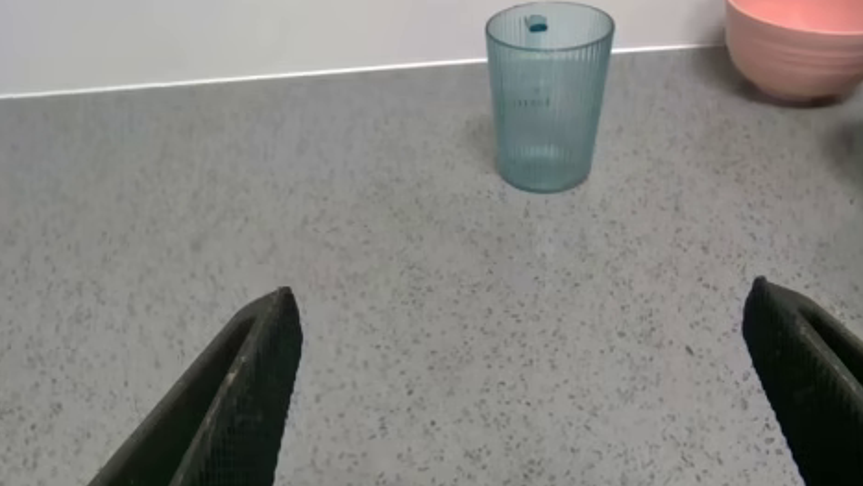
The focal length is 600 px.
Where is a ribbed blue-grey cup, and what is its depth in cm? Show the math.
Pixel: (542, 119)
Opposite edges: (492, 97), (601, 97)
Span in pixels = 601 - 492 = 109 px
True span ≈ 7.2 cm
Distance = focal length × true span / span in pixels = 600 × 7.2 / 109 = 39.6 cm
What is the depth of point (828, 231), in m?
0.396
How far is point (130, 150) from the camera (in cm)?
52.4
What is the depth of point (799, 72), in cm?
47.7
